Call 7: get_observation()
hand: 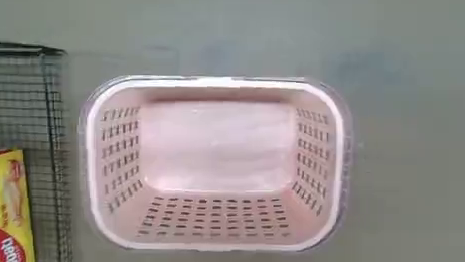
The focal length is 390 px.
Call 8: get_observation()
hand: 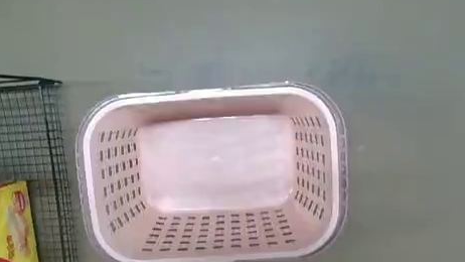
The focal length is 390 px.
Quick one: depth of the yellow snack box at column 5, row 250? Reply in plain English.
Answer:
Close to 55.5 centimeters.
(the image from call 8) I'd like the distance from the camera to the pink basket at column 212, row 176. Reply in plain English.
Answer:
The depth is 60.3 centimeters.
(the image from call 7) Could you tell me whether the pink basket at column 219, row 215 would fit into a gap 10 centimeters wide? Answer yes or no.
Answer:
no
